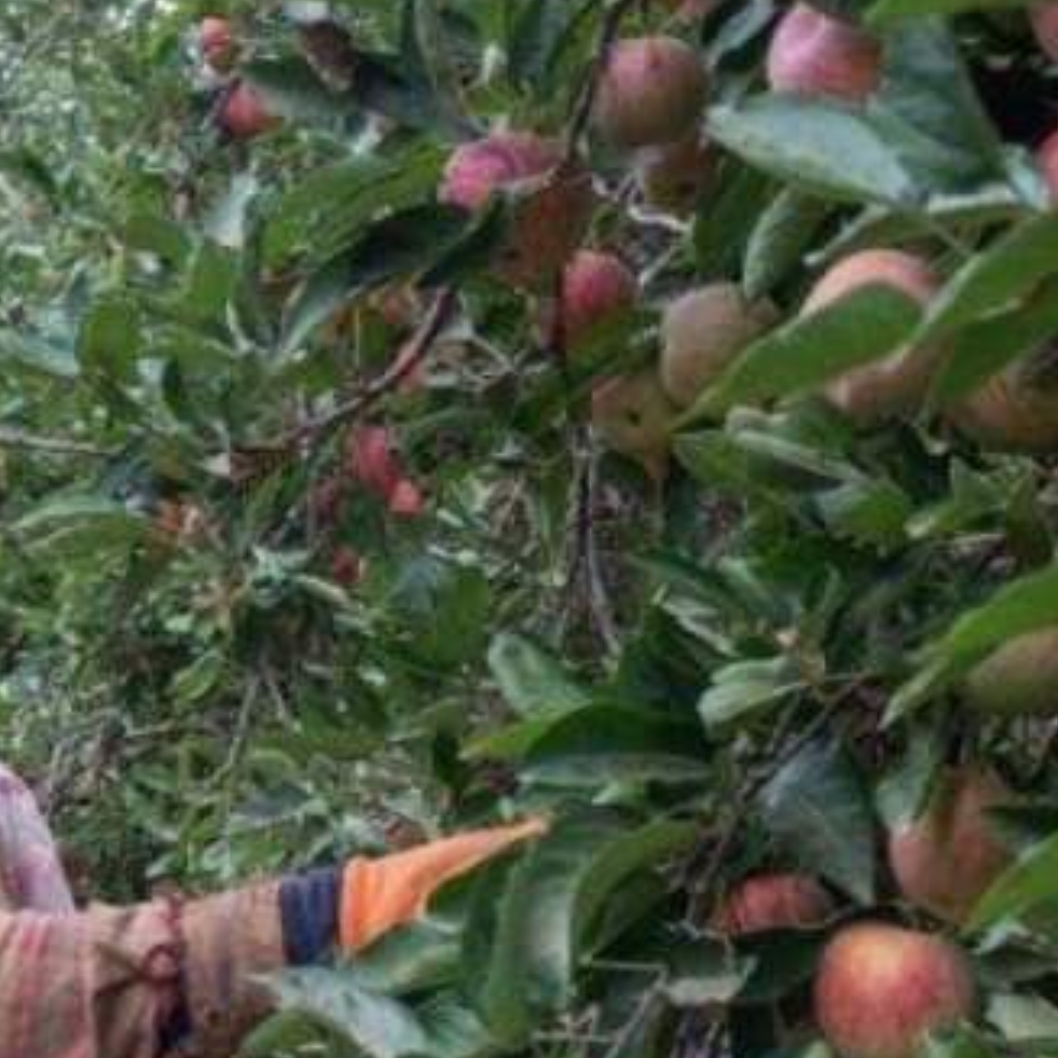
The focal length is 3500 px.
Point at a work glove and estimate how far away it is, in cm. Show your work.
Pixel: (380, 891)
Opposite edges: (283, 936), (548, 820)
Apparent size = sqrt((548 - 283)^2 + (936 - 820)^2) = 289 px
True size: about 17.6 cm
Depth = focal length * true size / apparent size = 3500 * 17.6 / 289 = 213.1 cm
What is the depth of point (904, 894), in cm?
160.5
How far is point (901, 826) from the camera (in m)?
1.577
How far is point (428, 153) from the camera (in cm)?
179.6
